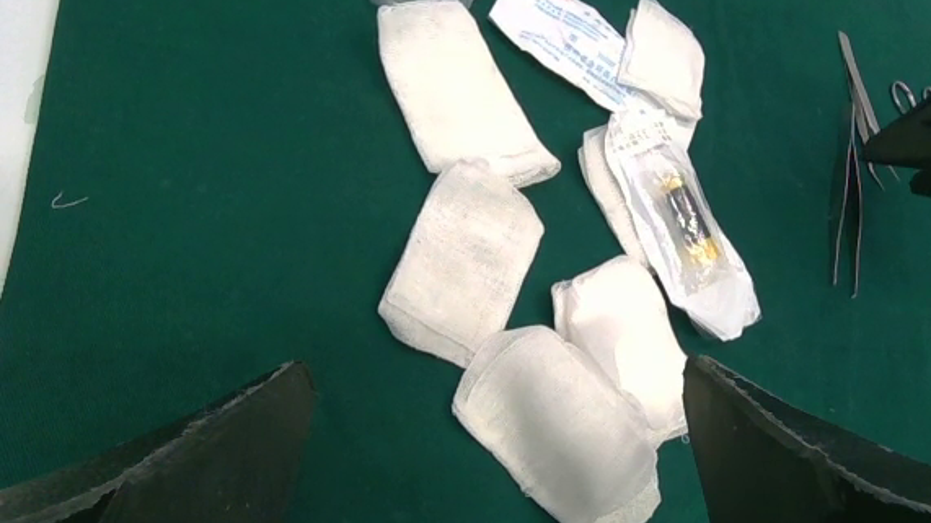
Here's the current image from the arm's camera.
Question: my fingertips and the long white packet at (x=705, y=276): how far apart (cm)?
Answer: Around 16.5cm, I'd say.

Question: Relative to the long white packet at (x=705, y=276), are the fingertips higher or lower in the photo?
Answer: The fingertips are lower in the photo.

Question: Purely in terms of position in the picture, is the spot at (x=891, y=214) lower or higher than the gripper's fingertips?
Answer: In the picture, the spot at (x=891, y=214) appears higher than the gripper's fingertips.

